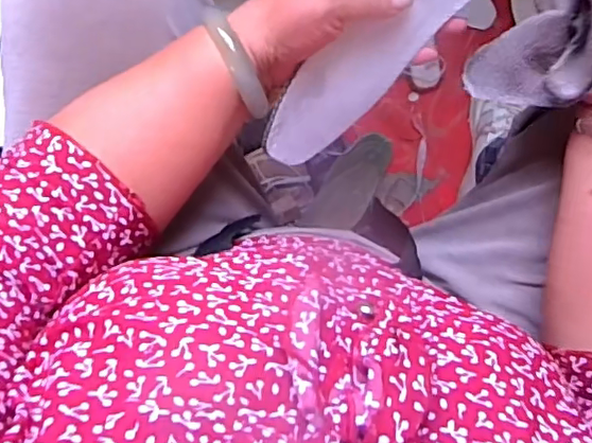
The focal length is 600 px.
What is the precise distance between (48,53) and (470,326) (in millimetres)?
288

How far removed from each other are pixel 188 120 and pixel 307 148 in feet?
0.31

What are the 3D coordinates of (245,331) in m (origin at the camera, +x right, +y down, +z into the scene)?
(-0.023, 0.051, 0.293)

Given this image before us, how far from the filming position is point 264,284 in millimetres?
323

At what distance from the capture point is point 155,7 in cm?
37.1

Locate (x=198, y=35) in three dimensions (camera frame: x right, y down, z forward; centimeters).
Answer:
(-5.7, -11.1, 35.3)

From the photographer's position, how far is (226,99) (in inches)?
14.21

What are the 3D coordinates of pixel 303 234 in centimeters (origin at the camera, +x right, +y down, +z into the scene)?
(0.6, 0.9, 44.2)

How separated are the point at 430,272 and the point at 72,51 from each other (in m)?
0.31

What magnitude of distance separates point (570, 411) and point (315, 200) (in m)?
0.58

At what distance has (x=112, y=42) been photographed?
1.188ft

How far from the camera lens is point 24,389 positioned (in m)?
0.29

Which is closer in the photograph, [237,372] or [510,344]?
[237,372]

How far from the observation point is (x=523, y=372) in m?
0.31

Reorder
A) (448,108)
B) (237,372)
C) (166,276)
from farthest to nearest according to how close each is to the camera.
(448,108)
(166,276)
(237,372)

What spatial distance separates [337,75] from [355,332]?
0.559ft

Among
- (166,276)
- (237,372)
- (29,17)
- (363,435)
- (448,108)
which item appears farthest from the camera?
(448,108)

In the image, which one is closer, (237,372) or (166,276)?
(237,372)

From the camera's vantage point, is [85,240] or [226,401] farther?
[85,240]

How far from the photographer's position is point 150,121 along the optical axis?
348 mm

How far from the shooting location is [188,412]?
0.832ft

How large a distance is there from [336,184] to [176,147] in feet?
1.66

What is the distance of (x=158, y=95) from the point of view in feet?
1.14
